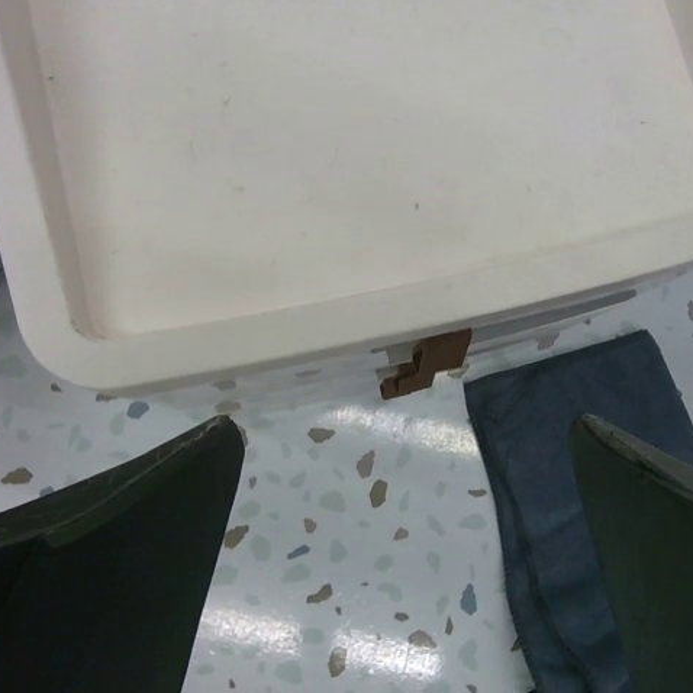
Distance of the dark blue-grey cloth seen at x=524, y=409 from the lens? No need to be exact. 43 cm
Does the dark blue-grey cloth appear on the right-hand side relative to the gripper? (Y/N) Y
